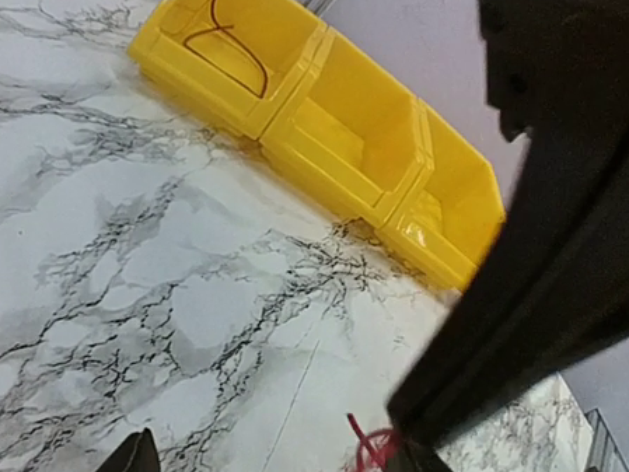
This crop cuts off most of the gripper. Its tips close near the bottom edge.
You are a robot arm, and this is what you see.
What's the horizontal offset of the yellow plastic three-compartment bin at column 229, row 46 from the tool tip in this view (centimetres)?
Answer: left 4.2 centimetres
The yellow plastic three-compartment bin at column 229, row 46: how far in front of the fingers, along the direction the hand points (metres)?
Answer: 0.428 metres
